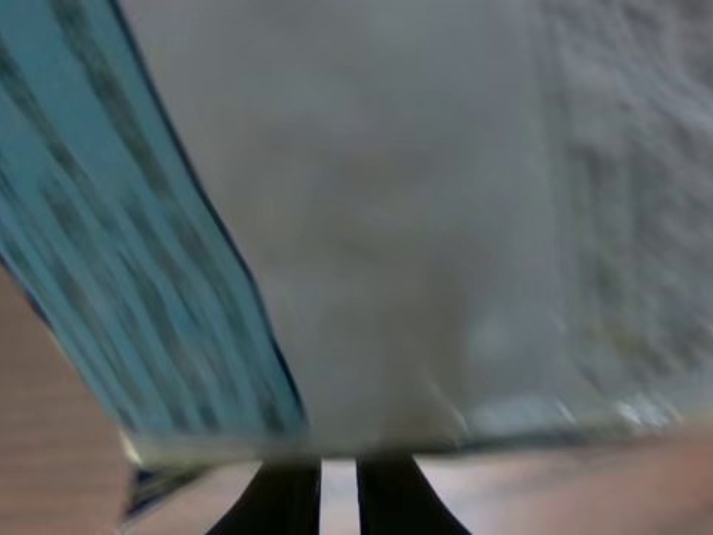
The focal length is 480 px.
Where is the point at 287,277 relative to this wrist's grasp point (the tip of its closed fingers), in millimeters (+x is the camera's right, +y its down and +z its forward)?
(-10, -32, 11)

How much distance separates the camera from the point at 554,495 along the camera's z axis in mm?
142

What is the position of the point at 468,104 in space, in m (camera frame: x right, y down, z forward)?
(0.022, -0.032, 0.095)

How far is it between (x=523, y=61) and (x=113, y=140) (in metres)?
0.078

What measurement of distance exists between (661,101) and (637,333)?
0.055 meters

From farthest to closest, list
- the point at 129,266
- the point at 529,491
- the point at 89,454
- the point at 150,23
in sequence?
1. the point at 529,491
2. the point at 89,454
3. the point at 129,266
4. the point at 150,23

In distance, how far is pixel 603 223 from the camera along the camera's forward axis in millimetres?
109

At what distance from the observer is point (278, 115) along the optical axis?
0.091 meters

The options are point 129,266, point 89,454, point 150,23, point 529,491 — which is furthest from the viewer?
point 529,491

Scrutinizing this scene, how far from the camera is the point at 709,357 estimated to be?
0.125m

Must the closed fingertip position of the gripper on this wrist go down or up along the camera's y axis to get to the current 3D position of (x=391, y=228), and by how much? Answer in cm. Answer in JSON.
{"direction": "up", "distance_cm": 4.2}

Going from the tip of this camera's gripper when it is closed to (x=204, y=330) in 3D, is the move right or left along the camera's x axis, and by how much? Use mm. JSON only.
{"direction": "left", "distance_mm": 30}

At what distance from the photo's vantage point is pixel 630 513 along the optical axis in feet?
0.490

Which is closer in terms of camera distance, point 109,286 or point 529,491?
point 109,286

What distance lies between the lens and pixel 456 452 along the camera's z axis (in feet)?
0.432

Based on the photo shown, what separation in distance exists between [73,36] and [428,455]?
0.408 feet

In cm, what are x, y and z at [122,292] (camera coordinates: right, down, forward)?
(-5.1, 0.5, 10.3)

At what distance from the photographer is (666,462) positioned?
0.456 ft

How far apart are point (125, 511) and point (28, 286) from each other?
0.075m

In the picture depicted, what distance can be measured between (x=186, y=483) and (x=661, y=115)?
0.143m

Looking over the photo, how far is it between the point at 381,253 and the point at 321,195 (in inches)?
0.74

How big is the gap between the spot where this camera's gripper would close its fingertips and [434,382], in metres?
0.038

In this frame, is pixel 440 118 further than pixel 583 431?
No

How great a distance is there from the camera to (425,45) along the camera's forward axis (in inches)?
3.46

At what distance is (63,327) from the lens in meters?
0.104

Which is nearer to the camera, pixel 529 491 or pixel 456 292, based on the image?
pixel 456 292

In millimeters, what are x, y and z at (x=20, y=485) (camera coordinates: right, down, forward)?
(-91, 59, 125)
